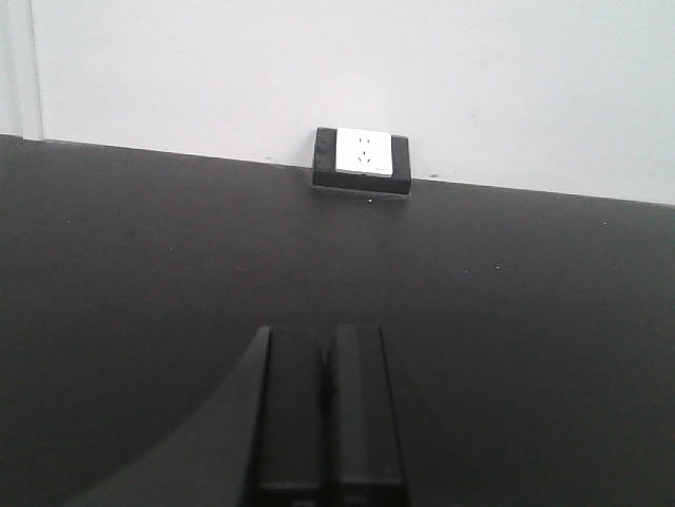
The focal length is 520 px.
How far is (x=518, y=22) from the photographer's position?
29.92 inches

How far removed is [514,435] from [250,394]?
30.9 cm

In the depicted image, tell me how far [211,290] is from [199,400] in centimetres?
13.8

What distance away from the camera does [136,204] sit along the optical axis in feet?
2.04

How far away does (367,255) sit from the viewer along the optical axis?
573 millimetres

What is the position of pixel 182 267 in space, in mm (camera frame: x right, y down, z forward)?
(-137, 35, 496)

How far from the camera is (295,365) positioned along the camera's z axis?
0.332 ft

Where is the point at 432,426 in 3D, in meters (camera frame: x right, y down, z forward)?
(0.017, 0.032, 0.085)

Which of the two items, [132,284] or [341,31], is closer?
[132,284]

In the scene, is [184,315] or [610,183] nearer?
[184,315]

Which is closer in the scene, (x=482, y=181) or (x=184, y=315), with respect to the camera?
(x=184, y=315)

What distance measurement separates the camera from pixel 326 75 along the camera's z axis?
2.574ft

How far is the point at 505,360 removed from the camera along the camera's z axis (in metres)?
0.42

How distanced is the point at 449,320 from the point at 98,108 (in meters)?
0.62

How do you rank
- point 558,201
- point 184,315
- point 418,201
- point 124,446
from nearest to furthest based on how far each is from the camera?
point 124,446 < point 184,315 < point 418,201 < point 558,201

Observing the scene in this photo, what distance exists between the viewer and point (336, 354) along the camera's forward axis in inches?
4.04

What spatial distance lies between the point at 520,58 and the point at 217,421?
81.5 centimetres

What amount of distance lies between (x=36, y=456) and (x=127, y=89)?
0.62m

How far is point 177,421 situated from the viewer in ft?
1.05

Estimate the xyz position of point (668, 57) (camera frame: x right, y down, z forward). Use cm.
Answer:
(51.3, -26.0, 78.6)

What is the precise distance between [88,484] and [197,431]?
0.24 m

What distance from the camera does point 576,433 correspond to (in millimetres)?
355

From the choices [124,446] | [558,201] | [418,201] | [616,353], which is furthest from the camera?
[558,201]
